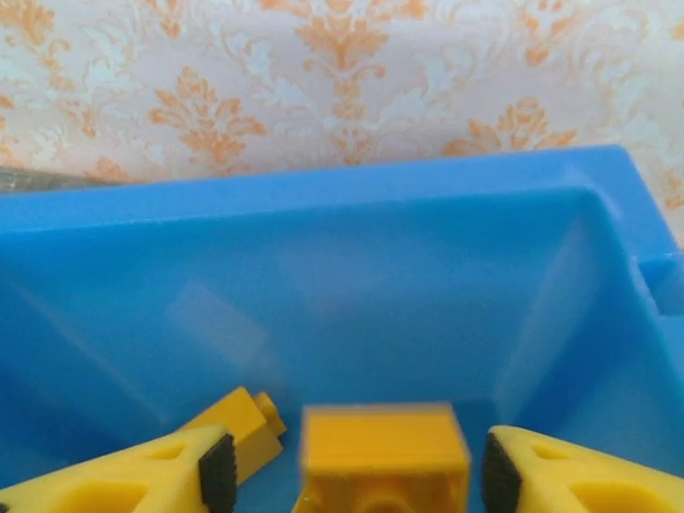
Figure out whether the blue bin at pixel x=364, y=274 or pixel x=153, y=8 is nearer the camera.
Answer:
blue bin at pixel x=364, y=274
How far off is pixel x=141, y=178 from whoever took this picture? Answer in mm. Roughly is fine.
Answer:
288
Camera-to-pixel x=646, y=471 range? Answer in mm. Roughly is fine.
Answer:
70
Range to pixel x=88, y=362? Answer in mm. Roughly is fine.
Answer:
147
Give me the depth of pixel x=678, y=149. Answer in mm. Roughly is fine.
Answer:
195
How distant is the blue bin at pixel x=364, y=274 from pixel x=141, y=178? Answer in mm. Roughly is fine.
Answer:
210
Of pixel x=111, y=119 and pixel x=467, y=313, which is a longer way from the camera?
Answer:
pixel x=111, y=119
